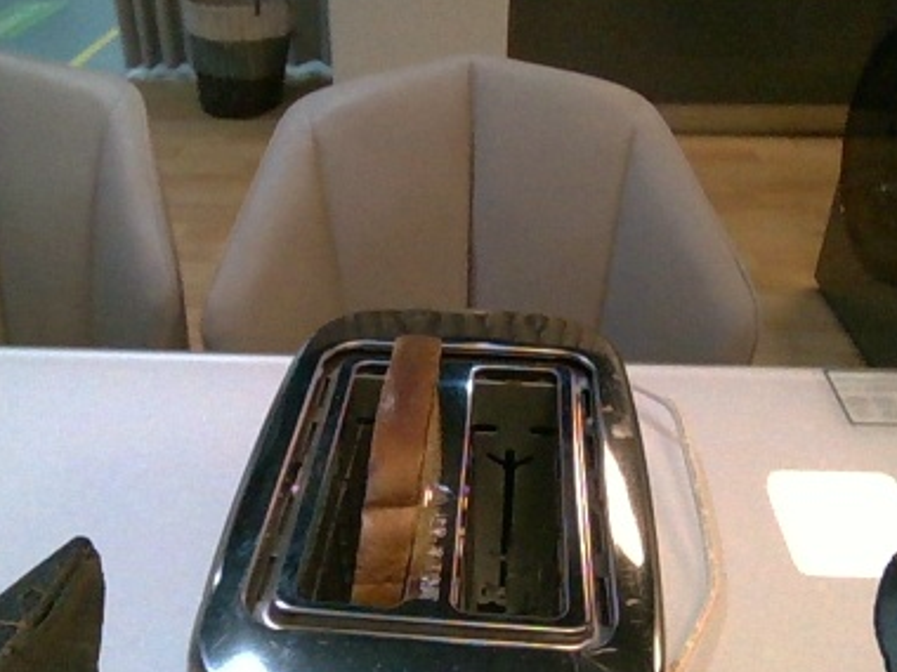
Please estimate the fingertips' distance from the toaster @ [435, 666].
20 cm.
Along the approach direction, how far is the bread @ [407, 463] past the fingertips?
19 cm.
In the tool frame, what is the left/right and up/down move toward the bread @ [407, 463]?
1 cm left and 12 cm down.
